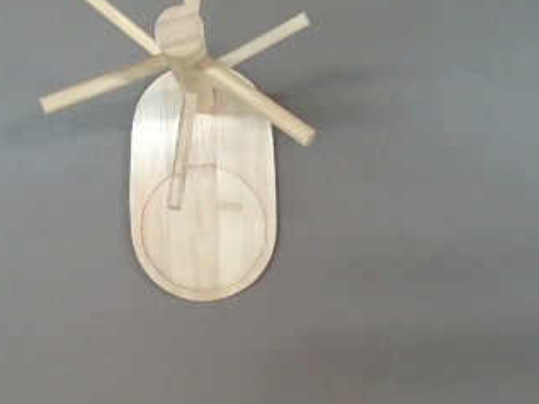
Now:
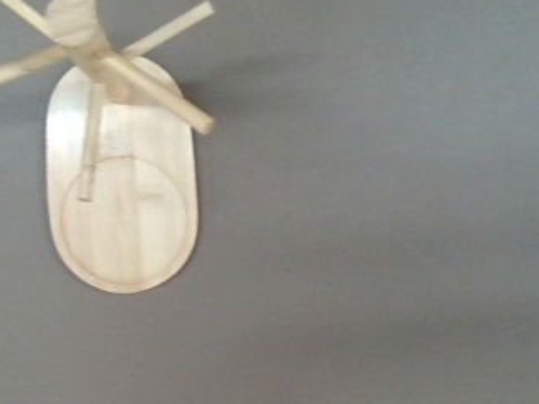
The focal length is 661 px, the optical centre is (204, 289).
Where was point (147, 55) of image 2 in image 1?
[238, 65]
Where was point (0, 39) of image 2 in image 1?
[91, 48]
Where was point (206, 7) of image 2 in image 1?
[302, 19]
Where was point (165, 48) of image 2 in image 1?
[256, 58]
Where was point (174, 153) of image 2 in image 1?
[255, 163]
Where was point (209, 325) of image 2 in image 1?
[284, 336]
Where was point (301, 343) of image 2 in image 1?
[376, 359]
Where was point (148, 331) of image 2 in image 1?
[222, 340]
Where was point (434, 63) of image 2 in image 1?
[526, 77]
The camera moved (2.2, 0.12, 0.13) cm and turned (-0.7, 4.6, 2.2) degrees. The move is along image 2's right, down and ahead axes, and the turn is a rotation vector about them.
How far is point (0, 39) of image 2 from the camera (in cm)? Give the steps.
Same point in image 1: (91, 48)
Lens distortion: small
Without the rotation = (91, 48) rotated by (0.7, -4.6, -2.2) degrees = (25, 40)
Parallax in x = 25 - 0 = 25 px
Pixels from centre = 25 - 204 = -179 px
Depth = (focal length * move right - pixels from centre * move ahead) / parallax = (661 * 2.2 - (-179) * 0.13) / 25 = (1454.2 - (-23.27)) / 25 = 1477.47 / 25 = 59.1 cm
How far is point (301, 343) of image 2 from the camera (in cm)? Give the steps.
Same point in image 1: (376, 359)
Lens distortion: small
Without the rotation = (376, 359) rotated by (0.7, -4.6, -2.2) degrees = (323, 344)
Parallax in x = 323 - 301 = 22 px
Pixels from centre = 323 - 204 = 119 px
Depth = (focal length * move right - pixels from centre * move ahead) / parallax = (661 * 2.2 - 119 * 0.13) / 22 = (1454.2 - 15.47) / 22 = 1438.73 / 22 = 65.4 cm
